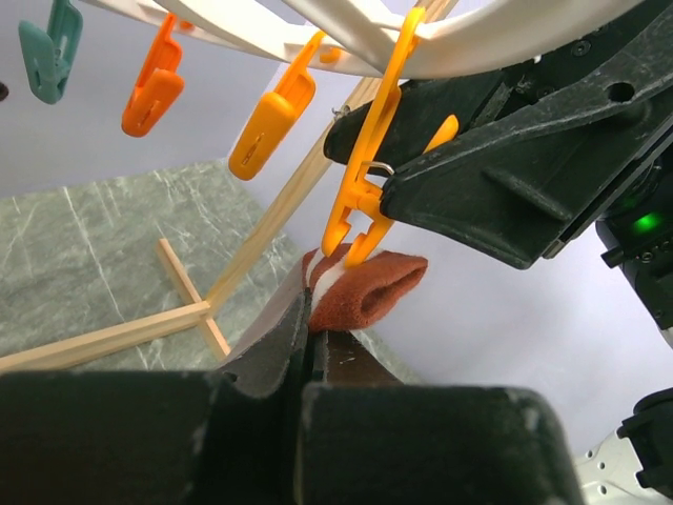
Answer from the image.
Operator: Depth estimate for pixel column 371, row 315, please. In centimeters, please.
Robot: ~11.5 cm.
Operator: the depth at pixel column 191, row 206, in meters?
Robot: ~0.734 m.
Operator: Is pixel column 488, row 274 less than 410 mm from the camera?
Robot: No.
